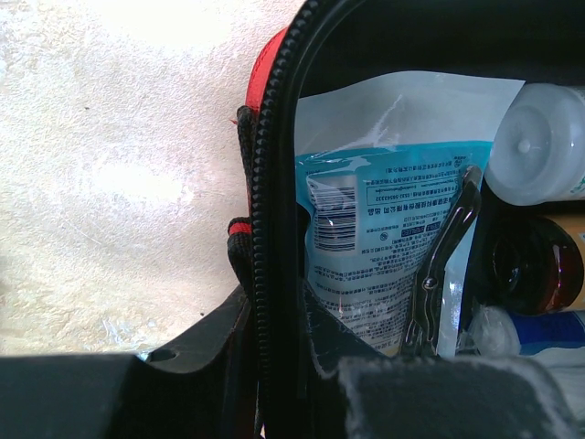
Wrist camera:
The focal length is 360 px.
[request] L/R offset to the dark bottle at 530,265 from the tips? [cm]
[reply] Looks like 11.0 centimeters to the right.
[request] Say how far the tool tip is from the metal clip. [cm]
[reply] 7.4 centimeters.
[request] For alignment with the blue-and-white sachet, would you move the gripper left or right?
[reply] That's right.
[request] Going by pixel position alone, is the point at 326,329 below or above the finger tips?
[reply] The point at 326,329 appears below the finger tips in the photo.
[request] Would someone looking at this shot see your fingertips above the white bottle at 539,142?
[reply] No.
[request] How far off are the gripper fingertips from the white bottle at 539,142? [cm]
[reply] About 11.9 centimeters straight-line.
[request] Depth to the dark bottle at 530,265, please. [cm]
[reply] Roughly 15.4 centimeters.
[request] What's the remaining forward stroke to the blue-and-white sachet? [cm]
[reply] Around 1.2 centimeters to go.
